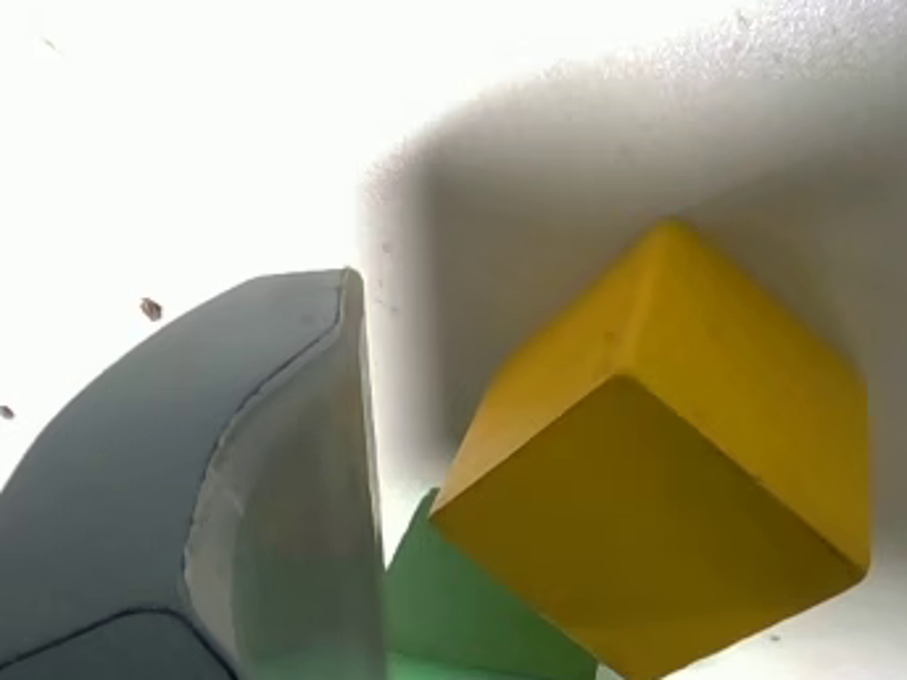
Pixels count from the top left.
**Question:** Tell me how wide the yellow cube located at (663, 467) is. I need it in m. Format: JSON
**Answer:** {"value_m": 0.057}

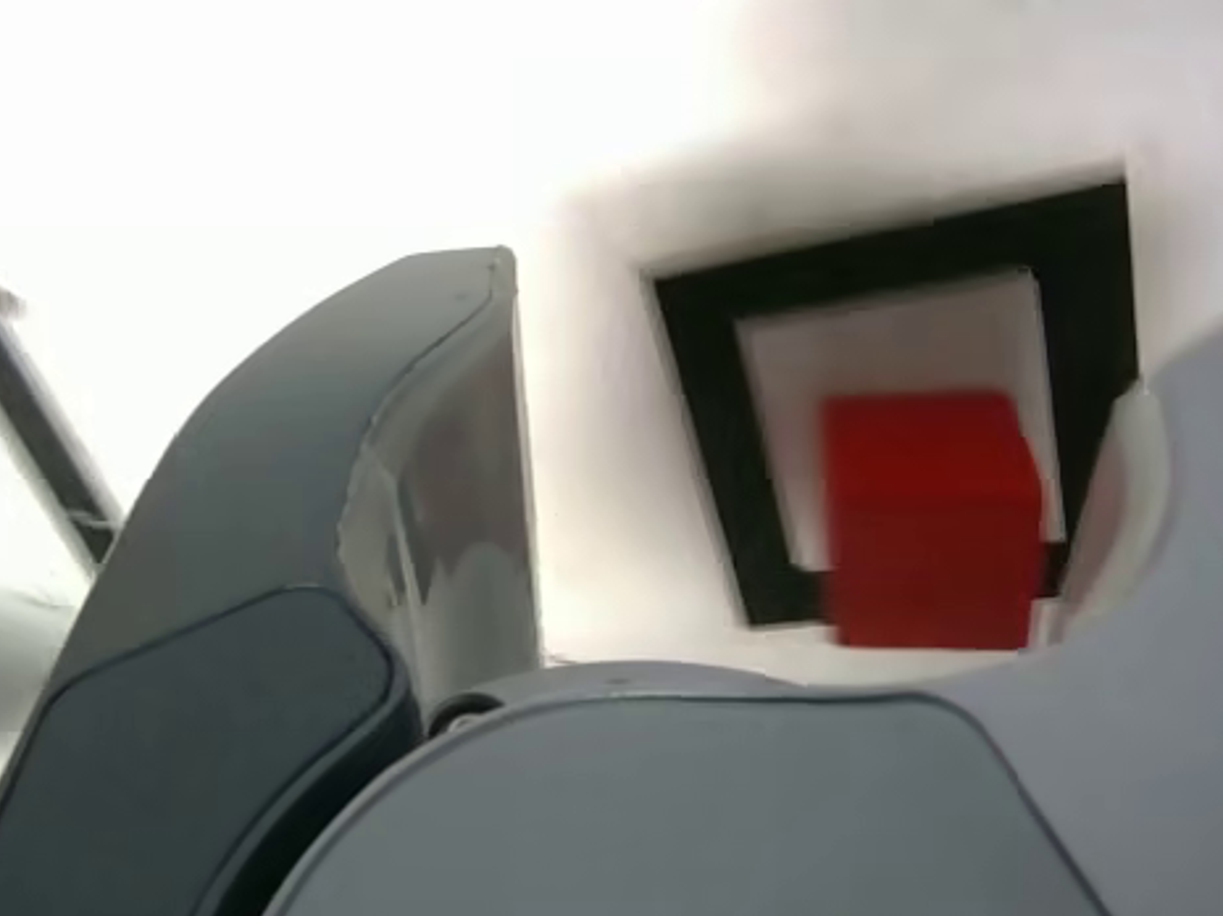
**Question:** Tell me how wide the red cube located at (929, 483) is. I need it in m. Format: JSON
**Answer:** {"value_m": 0.040}

